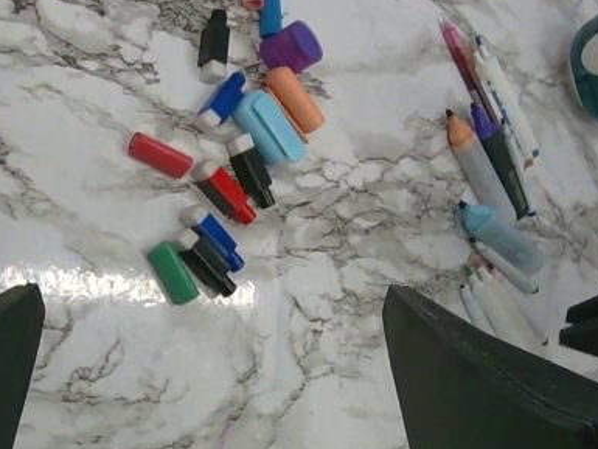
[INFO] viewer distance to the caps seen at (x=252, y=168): 32.4 cm.
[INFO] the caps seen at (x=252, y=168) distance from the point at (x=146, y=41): 8.6 cm.
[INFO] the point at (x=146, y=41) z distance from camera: 30.8 cm.
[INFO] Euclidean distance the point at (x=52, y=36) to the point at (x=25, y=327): 18.7 cm.
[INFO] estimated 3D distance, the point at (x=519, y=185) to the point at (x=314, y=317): 23.5 cm.
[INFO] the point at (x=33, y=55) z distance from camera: 26.6 cm.
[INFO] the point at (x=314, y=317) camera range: 35.1 cm.
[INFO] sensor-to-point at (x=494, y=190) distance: 47.2 cm.
